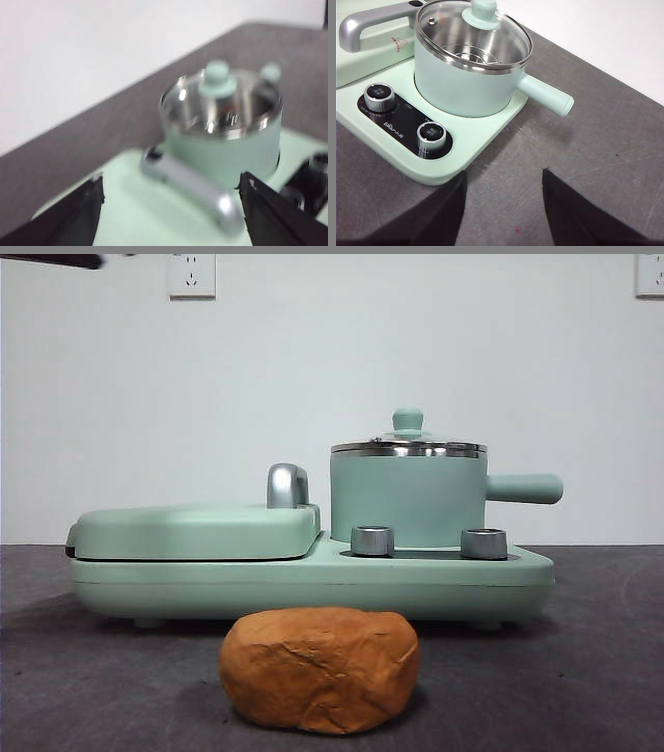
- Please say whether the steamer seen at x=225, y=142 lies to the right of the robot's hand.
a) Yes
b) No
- a
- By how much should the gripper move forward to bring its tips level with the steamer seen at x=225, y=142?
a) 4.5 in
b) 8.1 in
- b
